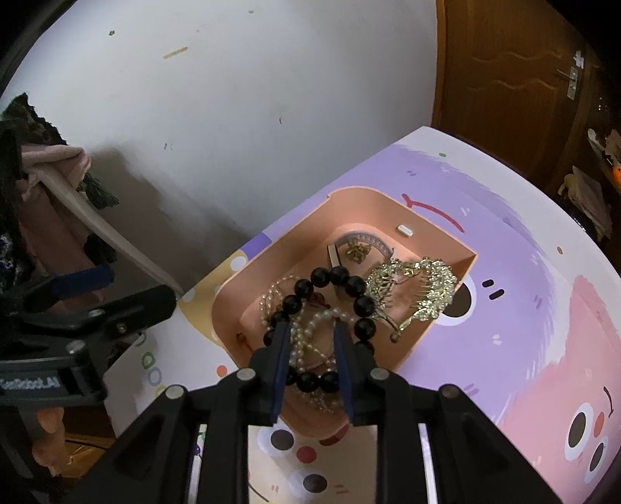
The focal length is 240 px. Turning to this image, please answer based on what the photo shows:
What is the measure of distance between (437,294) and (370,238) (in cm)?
8.8

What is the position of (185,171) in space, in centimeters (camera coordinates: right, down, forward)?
(-36.7, -28.0, 58.2)

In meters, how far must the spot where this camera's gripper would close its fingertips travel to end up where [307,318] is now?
0.053

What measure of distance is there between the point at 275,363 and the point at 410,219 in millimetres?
158

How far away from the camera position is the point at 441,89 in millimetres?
966

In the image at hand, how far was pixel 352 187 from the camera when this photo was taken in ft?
0.651

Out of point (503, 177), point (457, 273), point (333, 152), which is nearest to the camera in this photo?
point (457, 273)

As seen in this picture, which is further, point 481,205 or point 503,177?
point 503,177

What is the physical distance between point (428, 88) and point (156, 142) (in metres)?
1.380

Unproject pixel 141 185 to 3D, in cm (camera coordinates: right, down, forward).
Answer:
(-47.3, -22.8, 51.2)

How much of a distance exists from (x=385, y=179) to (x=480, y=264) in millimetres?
153

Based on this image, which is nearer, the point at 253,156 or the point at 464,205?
the point at 464,205

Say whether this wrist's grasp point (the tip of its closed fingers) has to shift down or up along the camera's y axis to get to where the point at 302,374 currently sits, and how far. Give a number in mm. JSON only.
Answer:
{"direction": "down", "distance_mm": 35}

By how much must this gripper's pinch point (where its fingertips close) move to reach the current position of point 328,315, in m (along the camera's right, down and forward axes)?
(0.012, -0.001, 0.047)

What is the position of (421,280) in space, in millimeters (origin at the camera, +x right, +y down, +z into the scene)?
(77, 9, 154)

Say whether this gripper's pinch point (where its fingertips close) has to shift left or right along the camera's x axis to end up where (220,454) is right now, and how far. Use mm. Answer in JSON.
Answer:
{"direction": "left", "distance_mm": 24}

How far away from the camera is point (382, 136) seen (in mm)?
1022

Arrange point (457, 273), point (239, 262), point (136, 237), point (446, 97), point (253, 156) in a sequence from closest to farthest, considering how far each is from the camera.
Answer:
point (457, 273) < point (239, 262) < point (136, 237) < point (253, 156) < point (446, 97)

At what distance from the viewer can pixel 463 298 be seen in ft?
0.595

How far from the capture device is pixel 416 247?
0.658 feet

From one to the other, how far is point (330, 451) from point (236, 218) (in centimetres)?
80.9

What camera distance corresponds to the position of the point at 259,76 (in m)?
0.511

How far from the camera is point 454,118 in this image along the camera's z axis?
105.8 centimetres

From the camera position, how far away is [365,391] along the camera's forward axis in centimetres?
6.7

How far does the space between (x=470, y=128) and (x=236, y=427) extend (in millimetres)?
1647

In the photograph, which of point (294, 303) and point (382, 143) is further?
point (382, 143)

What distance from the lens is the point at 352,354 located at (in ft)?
0.285
